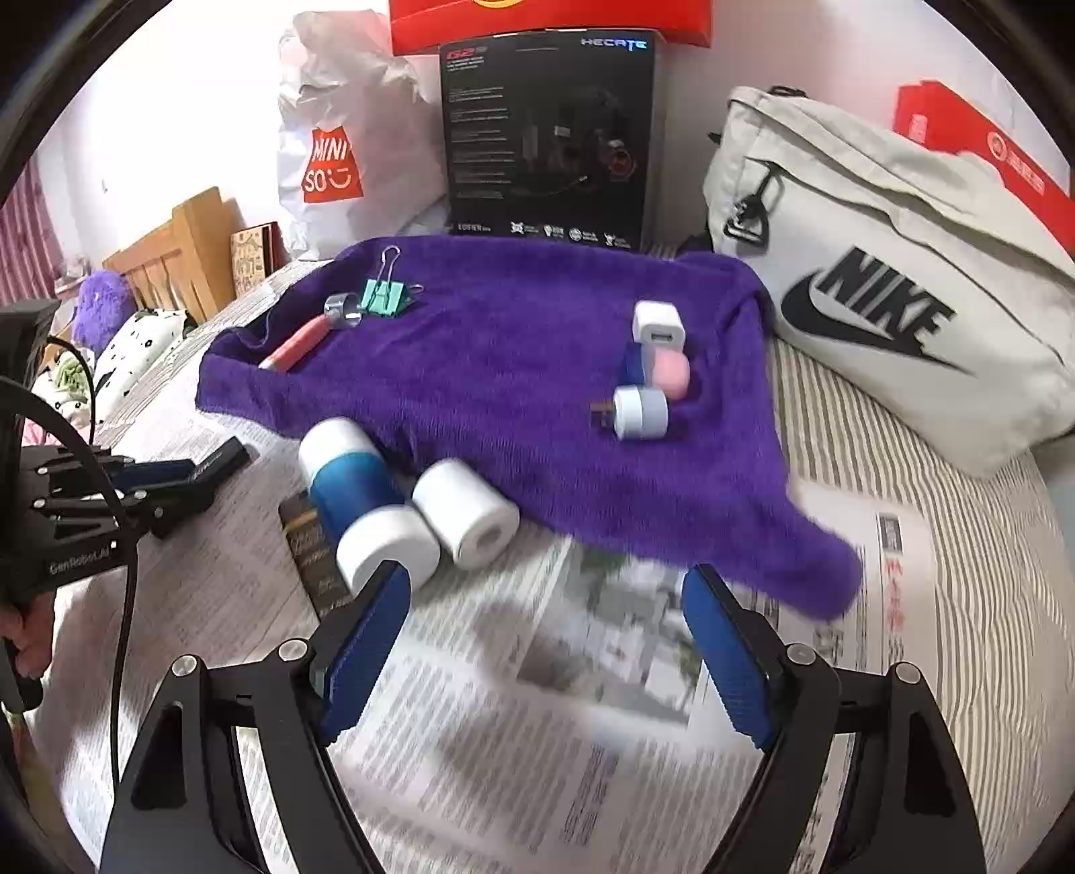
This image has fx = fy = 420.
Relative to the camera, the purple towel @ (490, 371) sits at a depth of 9.1 inches.
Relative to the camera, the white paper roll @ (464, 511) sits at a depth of 5.5 inches.
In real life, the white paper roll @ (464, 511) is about 1.6 inches long.
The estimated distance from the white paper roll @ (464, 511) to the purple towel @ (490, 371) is 4.5 inches.
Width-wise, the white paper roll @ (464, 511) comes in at 1.0 inches.
